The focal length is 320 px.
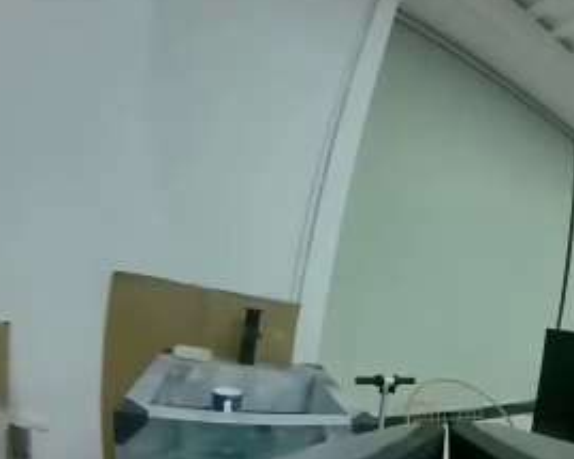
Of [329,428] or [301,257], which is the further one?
[301,257]

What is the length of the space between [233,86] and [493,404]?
2.06 metres

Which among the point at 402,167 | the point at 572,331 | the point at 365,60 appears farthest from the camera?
the point at 402,167

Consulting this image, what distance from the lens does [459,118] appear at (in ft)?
5.22

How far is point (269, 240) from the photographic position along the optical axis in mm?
1195

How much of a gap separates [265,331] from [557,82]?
7.427ft

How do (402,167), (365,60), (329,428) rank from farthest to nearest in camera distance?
(402,167)
(365,60)
(329,428)

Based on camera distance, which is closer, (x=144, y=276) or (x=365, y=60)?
(x=144, y=276)

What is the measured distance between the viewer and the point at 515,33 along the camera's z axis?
1.41m

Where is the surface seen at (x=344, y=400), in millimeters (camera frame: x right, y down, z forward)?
(115, 419, 738)

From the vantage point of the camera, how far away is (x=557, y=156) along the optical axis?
1.75 meters

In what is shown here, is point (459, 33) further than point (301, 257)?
Yes

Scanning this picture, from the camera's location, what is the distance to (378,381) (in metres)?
1.05

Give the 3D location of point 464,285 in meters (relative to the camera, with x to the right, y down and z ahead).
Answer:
(0.901, 0.292, 1.493)

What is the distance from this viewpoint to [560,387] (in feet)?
2.59

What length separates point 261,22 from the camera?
1.27 meters

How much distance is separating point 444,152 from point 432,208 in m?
0.33

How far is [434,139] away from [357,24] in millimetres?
682

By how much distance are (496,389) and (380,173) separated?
142.9cm

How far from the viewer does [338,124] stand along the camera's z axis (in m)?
1.25

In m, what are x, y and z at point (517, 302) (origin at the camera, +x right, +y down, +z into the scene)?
(1.338, 0.439, 1.550)

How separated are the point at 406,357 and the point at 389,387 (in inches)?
16.41

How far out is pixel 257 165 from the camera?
3.988 feet
